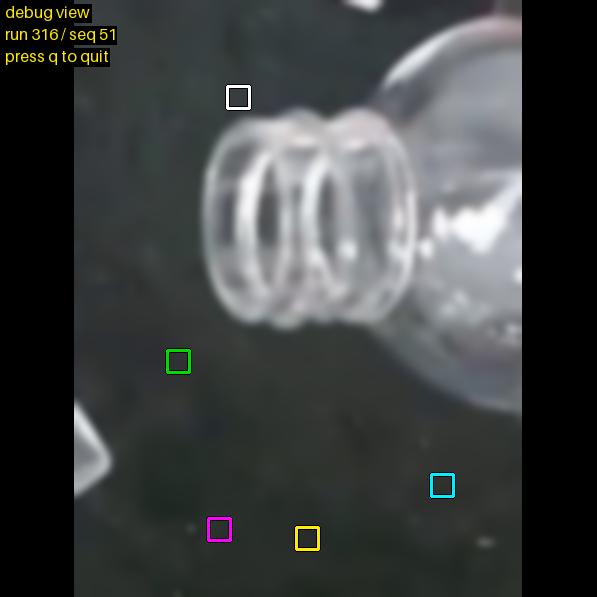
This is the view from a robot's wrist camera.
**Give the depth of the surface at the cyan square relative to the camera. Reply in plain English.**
Looks like 19.1 cm.

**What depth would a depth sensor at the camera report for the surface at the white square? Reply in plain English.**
I'd say 18.9 cm.

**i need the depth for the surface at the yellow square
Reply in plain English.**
About 19.6 cm from the camera.

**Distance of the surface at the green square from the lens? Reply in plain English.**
19.6 cm.

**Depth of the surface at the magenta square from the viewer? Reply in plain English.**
Depth: 19.8 cm.

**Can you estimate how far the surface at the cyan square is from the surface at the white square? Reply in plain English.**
About 7.9 cm.

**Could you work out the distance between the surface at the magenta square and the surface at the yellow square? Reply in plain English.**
I get 1.6 cm.

